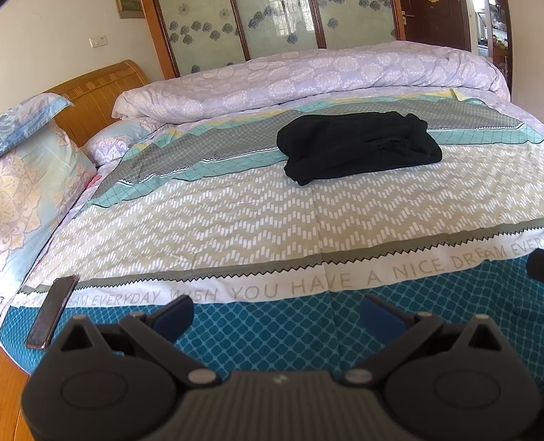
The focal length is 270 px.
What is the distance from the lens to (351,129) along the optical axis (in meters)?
0.44

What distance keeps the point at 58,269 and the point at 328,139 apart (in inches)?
23.09

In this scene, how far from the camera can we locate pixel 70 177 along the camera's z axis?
0.65 metres

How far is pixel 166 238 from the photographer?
39.8cm

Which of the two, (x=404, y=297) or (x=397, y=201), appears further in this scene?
(x=397, y=201)

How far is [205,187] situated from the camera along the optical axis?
0.50m

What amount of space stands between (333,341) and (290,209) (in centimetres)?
21.4

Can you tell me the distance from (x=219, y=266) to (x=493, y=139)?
2.121 ft

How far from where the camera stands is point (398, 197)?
34.8 cm

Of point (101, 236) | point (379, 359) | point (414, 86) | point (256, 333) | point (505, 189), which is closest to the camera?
point (379, 359)

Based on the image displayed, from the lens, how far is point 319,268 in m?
0.28

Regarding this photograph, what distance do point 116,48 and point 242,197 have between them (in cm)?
181.3

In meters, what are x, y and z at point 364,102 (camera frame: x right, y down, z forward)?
(0.269, -0.350, 0.690)

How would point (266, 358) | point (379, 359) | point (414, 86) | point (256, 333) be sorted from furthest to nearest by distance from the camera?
point (414, 86)
point (256, 333)
point (266, 358)
point (379, 359)

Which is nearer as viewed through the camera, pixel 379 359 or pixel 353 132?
pixel 379 359

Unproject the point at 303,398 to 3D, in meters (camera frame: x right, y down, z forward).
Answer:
(0.007, 0.040, 0.050)

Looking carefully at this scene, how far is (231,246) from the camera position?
34.7 cm

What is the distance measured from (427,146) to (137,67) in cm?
191.2

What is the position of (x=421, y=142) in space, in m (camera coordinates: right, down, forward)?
(0.252, -0.136, 0.385)

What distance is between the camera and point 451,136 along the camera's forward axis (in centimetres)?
47.5

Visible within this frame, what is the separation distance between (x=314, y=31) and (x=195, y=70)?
105.2cm

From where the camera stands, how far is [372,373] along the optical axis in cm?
5.8

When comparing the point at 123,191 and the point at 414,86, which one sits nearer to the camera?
the point at 123,191
